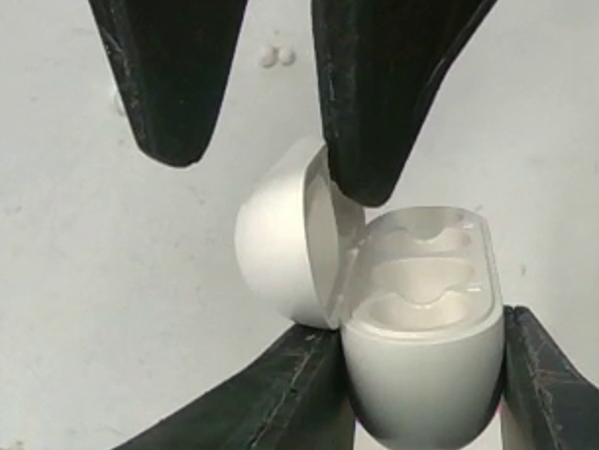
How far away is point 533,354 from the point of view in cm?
11.0

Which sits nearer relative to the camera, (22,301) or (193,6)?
(193,6)

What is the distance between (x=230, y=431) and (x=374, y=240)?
0.173ft

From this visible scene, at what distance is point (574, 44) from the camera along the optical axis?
0.638 meters

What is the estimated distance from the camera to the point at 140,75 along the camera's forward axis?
15.7 cm

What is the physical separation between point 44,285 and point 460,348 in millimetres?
538

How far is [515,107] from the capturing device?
2.019ft

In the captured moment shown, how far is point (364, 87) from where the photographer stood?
13.4cm

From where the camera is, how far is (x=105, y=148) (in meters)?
0.677

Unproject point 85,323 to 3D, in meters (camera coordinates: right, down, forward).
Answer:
(-0.136, 0.065, 0.593)

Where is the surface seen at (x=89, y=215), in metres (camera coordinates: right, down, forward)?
(-0.145, -0.007, 0.642)

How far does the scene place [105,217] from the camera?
639mm

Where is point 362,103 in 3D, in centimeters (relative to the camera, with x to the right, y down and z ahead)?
(1.0, -1.9, 13.5)

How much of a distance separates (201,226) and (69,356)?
4.70 inches

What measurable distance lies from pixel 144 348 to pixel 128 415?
0.146 feet

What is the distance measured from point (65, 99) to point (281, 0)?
0.622 ft

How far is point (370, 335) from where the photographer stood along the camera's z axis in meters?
0.117

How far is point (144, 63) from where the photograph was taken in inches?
6.15

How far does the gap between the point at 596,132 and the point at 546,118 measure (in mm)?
37
